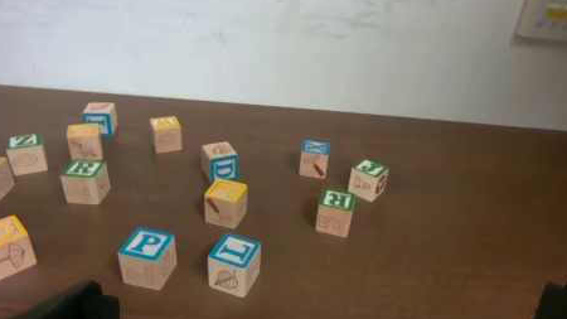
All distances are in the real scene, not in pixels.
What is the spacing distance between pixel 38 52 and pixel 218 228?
432mm

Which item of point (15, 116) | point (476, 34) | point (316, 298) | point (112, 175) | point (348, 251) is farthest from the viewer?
point (476, 34)

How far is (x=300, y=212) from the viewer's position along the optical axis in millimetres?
407

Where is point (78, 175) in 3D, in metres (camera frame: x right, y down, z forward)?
(-0.187, 0.015, 0.385)

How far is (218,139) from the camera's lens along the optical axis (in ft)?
1.745

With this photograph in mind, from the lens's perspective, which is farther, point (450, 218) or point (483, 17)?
point (483, 17)

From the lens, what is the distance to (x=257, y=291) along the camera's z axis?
1.032 feet

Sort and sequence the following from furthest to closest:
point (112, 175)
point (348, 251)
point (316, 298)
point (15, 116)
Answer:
point (15, 116), point (112, 175), point (348, 251), point (316, 298)

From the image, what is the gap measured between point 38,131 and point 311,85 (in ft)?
1.213

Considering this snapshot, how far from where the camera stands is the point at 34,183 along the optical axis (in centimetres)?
42.2

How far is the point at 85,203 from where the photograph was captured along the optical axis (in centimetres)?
39.8

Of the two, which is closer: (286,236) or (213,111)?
(286,236)

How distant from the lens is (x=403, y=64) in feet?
2.001

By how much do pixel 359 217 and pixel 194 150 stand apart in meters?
0.217

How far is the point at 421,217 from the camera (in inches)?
16.26

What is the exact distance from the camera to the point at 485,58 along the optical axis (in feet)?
1.988

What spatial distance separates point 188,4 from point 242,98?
15.4cm

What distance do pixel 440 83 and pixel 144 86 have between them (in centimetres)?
45.5

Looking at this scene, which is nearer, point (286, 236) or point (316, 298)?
point (316, 298)

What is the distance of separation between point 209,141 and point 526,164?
0.425 meters

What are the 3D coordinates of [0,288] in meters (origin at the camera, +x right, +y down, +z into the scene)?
(-0.203, 0.093, 0.305)

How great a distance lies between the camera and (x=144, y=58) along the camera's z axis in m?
0.609

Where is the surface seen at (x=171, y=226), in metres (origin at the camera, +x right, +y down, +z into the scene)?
(-0.100, 0.060, 0.376)
